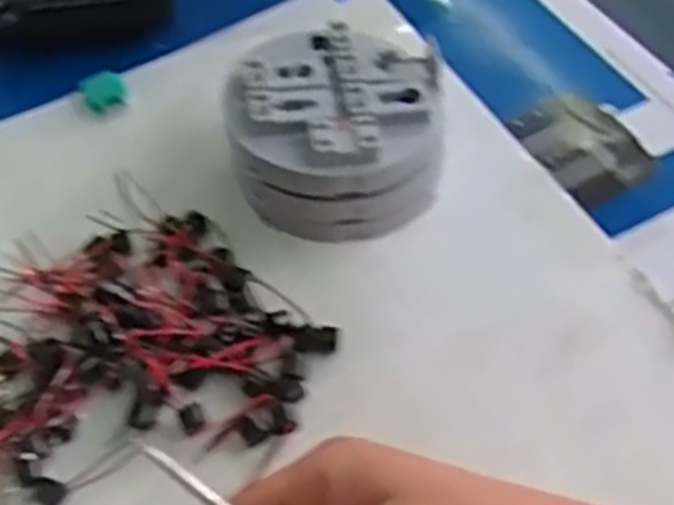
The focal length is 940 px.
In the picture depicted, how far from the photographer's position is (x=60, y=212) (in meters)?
0.47

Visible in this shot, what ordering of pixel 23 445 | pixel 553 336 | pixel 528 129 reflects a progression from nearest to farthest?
pixel 23 445, pixel 553 336, pixel 528 129

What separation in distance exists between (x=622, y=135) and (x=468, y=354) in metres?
0.15

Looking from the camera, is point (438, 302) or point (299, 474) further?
point (438, 302)

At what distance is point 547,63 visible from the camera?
1.856 ft

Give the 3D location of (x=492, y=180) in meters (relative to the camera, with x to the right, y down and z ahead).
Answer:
(0.077, -0.036, 0.473)

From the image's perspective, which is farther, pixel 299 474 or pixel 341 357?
pixel 341 357

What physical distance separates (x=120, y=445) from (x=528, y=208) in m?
0.22

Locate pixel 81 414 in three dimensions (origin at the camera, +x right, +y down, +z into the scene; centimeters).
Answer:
(-10.9, 6.9, 40.0)

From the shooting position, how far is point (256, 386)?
1.325ft

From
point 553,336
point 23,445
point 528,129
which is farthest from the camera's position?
point 528,129

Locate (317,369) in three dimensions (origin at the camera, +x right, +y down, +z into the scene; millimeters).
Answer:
(-8, 51, 410)

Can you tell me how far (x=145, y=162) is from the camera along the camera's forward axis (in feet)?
1.58

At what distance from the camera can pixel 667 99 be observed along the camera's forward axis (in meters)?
0.51

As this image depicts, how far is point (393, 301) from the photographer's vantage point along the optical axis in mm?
436

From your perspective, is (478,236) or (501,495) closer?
(501,495)

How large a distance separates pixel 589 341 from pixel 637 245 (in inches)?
2.27

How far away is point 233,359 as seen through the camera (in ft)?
1.33

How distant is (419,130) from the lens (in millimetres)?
437

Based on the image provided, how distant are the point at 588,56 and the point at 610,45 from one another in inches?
0.59

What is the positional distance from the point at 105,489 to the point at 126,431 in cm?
2.7

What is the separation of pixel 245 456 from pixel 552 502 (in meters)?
0.14

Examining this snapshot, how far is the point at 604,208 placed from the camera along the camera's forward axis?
18.42 inches
